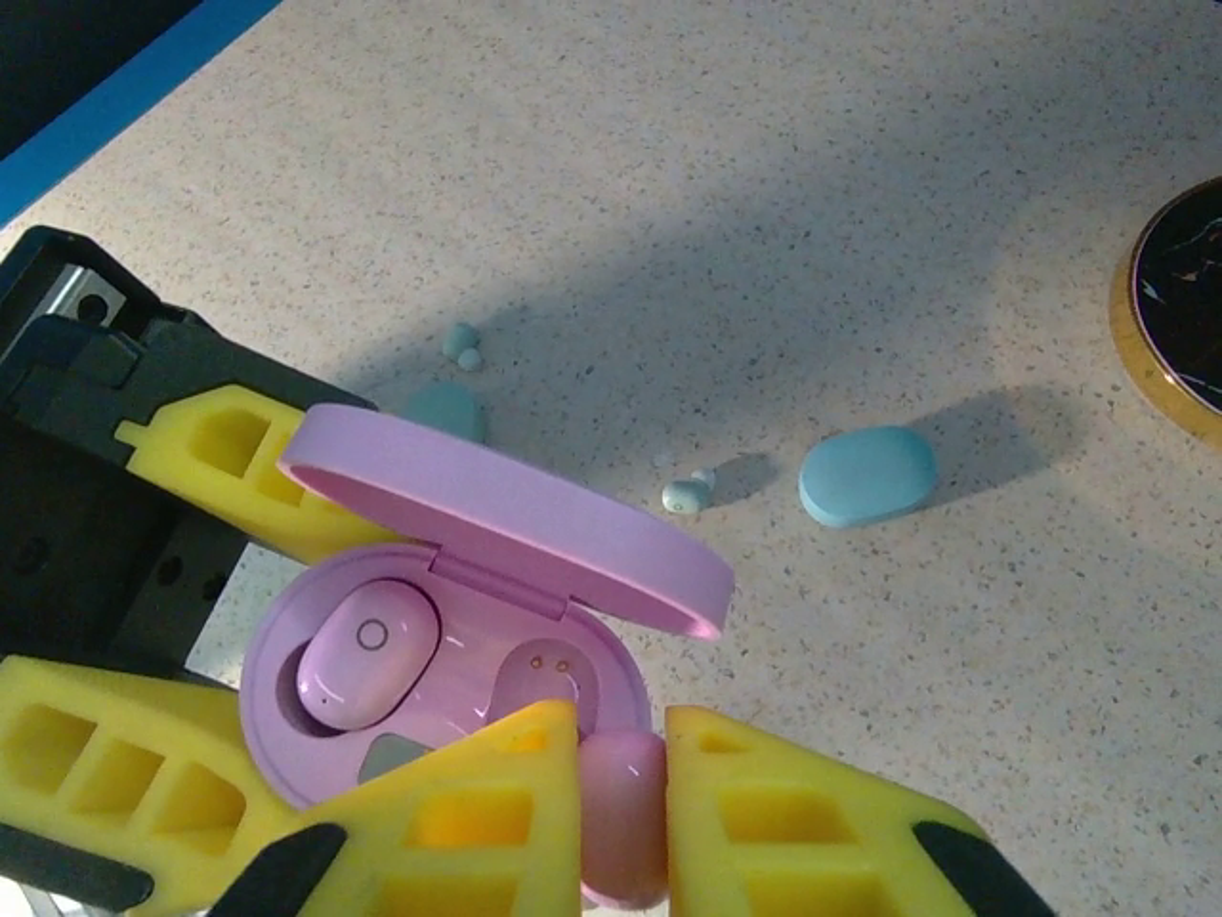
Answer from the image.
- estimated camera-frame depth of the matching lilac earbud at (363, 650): 10.0 centimetres
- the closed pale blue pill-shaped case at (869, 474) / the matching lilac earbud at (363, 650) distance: 27.3 centimetres
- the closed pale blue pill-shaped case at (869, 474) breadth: 4.2 centimetres
